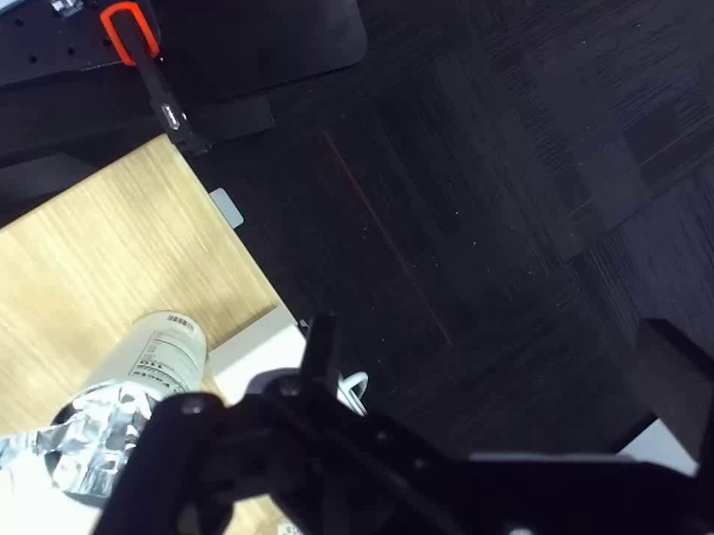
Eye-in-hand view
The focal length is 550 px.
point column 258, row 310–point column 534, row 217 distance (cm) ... 97.5
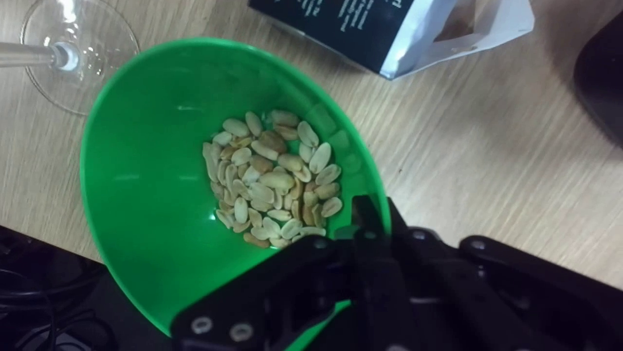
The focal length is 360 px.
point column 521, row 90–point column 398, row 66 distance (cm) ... 11.7
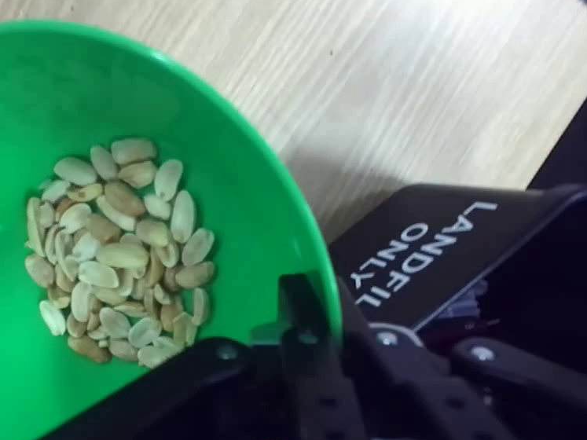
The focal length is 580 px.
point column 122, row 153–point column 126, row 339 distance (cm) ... 7.7
